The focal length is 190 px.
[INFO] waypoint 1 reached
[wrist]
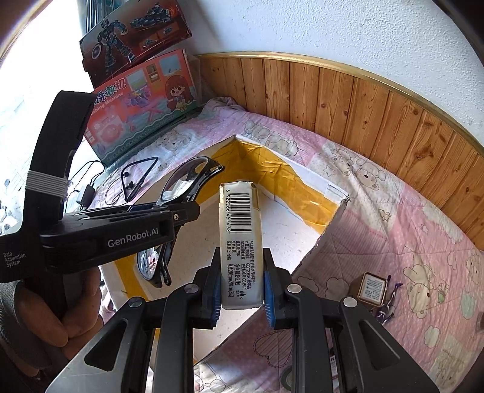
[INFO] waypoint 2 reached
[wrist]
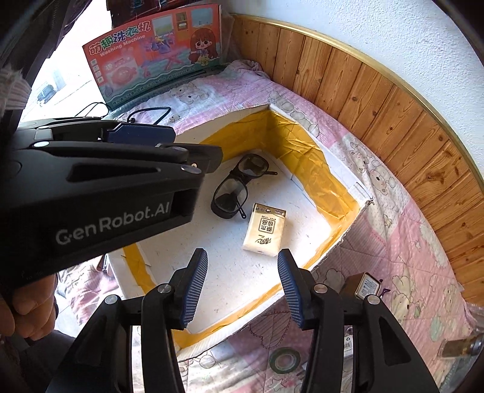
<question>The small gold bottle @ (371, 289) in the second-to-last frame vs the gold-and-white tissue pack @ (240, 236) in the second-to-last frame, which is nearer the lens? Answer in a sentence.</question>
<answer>Weighing the small gold bottle @ (371, 289) in the second-to-last frame against the gold-and-white tissue pack @ (240, 236) in the second-to-last frame for camera distance, the nearer is the gold-and-white tissue pack.</answer>
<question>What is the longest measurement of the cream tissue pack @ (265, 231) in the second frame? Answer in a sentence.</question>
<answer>Based on the photo, the length of the cream tissue pack @ (265, 231) in the second frame is estimated at 7.6 centimeters.</answer>
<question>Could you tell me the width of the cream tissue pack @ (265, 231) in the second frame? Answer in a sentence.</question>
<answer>The cream tissue pack @ (265, 231) in the second frame measures 5.4 centimeters across.</answer>
